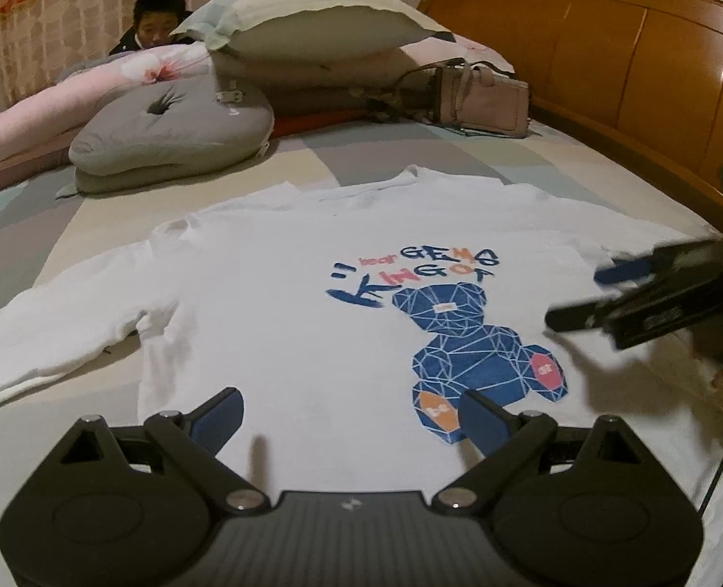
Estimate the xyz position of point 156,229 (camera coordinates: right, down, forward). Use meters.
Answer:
(-0.197, -0.064, 0.305)

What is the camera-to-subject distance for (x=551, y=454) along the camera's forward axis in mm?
85

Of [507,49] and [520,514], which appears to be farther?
[507,49]

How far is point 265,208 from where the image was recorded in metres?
0.346

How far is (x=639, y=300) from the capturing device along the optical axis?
0.142 m

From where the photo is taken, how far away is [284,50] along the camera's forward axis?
0.502 meters

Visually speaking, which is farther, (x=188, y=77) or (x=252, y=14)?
(x=188, y=77)

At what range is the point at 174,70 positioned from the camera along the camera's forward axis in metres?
0.520

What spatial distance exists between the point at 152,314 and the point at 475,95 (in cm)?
70.4

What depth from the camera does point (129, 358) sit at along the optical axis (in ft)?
0.645

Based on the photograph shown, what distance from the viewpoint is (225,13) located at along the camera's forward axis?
0.398m

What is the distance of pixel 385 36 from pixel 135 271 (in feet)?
1.880

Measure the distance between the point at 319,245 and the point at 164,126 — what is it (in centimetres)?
30.7

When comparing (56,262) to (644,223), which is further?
(644,223)

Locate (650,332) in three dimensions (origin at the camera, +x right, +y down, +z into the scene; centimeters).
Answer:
(13.9, 1.7, 13.2)

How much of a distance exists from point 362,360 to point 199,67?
25.55 inches

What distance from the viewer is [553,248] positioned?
0.313 meters

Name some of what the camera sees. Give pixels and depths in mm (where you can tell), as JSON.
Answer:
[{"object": "person", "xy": [159, 22]}, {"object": "bed", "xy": [40, 251]}, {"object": "pale pillow", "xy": [316, 24], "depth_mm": 454}, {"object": "beige handbag", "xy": [480, 102], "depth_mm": 641}, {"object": "glossy wooden headboard", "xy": [646, 53]}, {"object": "white long-sleeved shirt", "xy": [268, 320], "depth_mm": 231}]
